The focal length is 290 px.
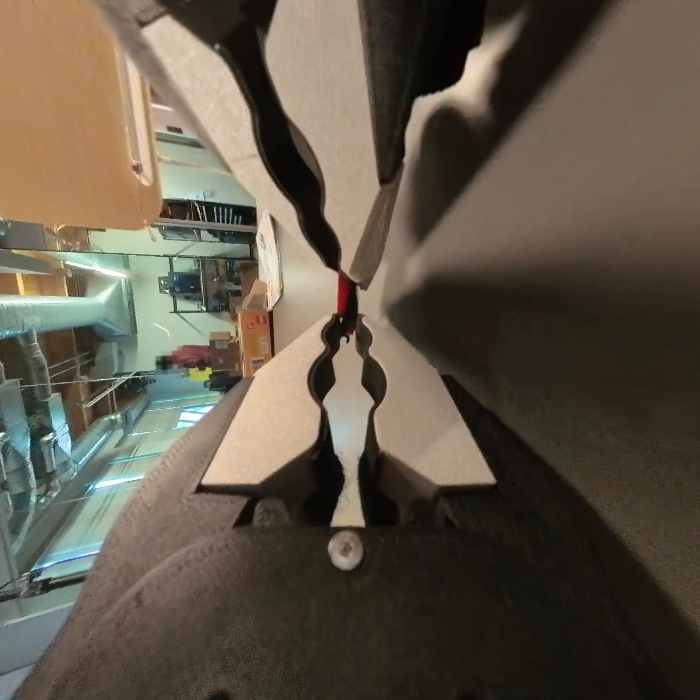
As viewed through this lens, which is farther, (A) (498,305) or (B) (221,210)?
(B) (221,210)

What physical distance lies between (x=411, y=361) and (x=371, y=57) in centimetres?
7.9

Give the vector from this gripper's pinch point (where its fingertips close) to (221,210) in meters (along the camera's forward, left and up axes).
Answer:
(4.498, 2.035, 2.199)

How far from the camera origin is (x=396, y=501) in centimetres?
7.5

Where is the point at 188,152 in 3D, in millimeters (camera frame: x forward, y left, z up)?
(3526, 1941, 2366)

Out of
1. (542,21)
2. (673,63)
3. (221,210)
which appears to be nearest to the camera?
(673,63)

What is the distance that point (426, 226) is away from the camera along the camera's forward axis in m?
0.119

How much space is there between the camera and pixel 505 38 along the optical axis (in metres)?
0.082

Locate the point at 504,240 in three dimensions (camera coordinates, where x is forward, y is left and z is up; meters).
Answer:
(0.086, -0.045, 0.032)

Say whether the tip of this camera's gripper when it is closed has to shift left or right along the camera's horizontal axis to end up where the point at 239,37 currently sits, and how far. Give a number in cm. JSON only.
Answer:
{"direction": "left", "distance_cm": 2.8}

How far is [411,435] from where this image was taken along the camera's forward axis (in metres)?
0.076

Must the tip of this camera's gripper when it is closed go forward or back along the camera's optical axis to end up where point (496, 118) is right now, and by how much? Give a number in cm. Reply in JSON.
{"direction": "back", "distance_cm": 6.6}

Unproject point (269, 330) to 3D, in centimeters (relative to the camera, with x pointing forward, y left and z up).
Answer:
(48.7, 13.3, 3.3)

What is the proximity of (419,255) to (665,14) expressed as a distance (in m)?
0.078

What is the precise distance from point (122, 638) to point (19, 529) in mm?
4499

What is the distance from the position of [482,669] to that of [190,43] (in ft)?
0.454

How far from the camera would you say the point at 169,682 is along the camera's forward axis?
3.8cm

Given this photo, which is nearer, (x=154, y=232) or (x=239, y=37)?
(x=239, y=37)

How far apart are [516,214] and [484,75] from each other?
0.046m

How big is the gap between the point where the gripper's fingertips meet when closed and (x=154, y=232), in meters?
5.958

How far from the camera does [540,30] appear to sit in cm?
7.3

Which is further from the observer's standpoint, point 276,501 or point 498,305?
point 498,305

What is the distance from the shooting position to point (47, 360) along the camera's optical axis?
4.284 m

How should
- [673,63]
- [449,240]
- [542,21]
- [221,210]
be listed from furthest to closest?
[221,210], [449,240], [542,21], [673,63]

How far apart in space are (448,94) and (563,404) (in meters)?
0.109

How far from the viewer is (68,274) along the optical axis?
4.469 m

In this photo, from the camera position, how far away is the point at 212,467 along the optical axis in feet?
0.221
